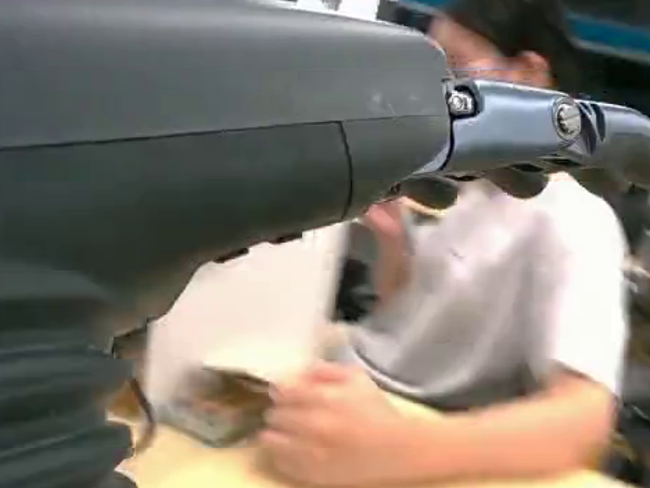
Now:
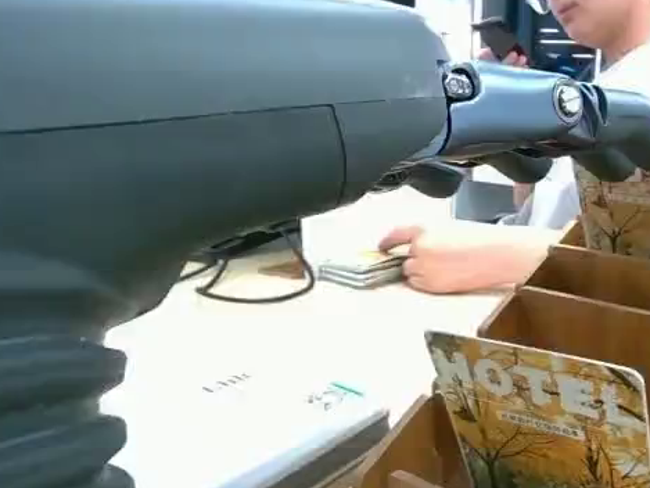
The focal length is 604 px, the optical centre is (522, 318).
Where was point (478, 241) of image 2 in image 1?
[367, 412]
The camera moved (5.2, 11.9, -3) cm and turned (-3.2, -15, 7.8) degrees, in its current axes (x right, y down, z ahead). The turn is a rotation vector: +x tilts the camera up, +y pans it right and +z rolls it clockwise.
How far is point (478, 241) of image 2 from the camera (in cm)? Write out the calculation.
In image 1: (367, 412)
Lens distortion: small
Without the rotation = (367, 412) rotated by (3.2, 15, -7.8) degrees = (540, 384)
Parallax in y = 384 - 241 = 143 px
Pixels from centre = 384 - 318 = 66 px
Depth = (focal length * move down - pixels from centre * move ahead) / parallax = (604 * 11.9 - 66 * (-3)) / 143 = (7187.6 - (-198)) / 143 = 7385.6 / 143 = 51.6 cm
